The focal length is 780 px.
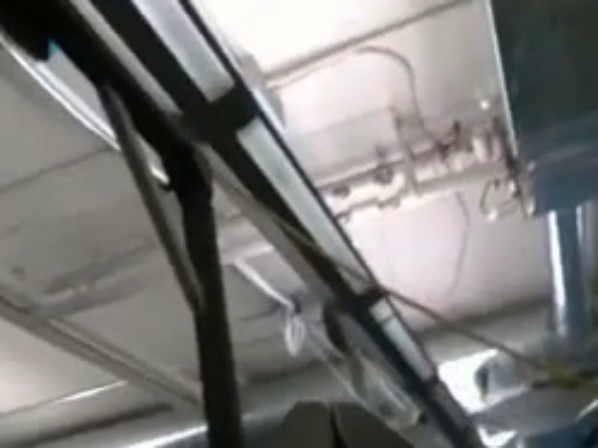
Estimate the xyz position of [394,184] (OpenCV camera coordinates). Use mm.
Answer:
(407, -166, 3429)

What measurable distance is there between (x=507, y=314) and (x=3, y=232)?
10.128 ft

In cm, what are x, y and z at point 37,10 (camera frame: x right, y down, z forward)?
(-26.5, -21.4, 79.8)

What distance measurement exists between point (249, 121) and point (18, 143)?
1519 millimetres

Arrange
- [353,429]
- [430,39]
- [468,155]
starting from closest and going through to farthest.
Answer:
[353,429] → [430,39] → [468,155]

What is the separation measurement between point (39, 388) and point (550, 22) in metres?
3.717

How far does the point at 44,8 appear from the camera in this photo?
2.620 feet

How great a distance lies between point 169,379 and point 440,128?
2.318 meters

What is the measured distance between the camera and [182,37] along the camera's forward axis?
1.604 meters

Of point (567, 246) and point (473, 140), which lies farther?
point (567, 246)

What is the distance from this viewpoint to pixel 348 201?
3.496 meters

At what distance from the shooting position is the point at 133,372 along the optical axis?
439.3cm

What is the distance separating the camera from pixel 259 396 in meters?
5.227

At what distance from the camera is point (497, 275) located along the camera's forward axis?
4.500m

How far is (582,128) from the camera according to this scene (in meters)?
2.928

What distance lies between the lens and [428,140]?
3.422m

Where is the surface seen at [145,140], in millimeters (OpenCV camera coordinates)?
(-198, -105, 1008)

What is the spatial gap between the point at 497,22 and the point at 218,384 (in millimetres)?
1811

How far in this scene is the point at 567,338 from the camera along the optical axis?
16.224 ft

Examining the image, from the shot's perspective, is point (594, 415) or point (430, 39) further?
point (594, 415)

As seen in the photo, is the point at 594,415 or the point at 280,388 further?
the point at 594,415

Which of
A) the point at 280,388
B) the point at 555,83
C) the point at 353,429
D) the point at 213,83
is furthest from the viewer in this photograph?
the point at 280,388

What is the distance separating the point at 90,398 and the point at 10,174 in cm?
225.2
